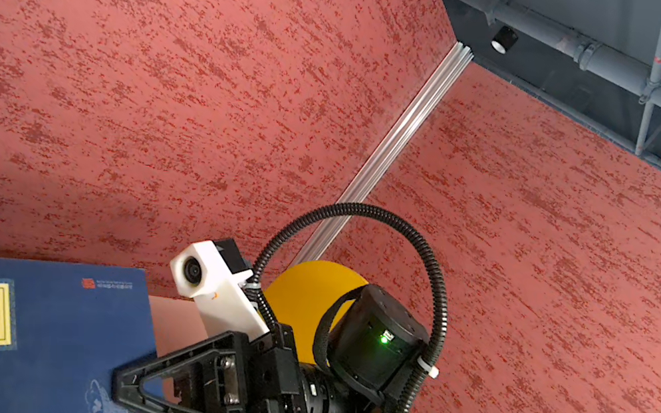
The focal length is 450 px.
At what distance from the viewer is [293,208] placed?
919 mm

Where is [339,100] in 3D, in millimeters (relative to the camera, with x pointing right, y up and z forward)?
(14, 177, 807)

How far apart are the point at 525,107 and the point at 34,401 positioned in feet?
2.990

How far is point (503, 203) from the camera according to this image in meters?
0.883

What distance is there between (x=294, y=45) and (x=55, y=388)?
54.8 cm

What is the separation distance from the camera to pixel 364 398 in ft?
1.168

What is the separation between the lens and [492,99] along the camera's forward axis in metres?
0.939

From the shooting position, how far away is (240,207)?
0.805 metres

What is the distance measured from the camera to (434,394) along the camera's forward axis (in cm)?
86.3

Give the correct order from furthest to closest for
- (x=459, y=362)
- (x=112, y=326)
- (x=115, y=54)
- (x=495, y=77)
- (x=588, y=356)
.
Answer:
(x=495, y=77), (x=459, y=362), (x=588, y=356), (x=115, y=54), (x=112, y=326)

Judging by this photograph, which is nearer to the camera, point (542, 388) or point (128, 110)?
point (128, 110)

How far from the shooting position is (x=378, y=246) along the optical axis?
3.255 ft

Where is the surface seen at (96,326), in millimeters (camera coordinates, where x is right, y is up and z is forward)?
(-132, -63, 246)

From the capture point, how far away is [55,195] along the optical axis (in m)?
0.553

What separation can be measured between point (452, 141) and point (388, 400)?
71.1cm

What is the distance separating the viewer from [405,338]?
0.332 metres

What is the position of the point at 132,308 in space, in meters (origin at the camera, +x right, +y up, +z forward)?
(-0.121, -0.058, 0.268)

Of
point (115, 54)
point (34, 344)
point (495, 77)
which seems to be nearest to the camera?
point (34, 344)

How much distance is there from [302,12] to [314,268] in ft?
1.110

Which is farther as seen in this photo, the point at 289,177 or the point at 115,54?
the point at 289,177

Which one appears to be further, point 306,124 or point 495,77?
point 495,77

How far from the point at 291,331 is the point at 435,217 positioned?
68.7 centimetres

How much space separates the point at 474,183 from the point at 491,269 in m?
0.165
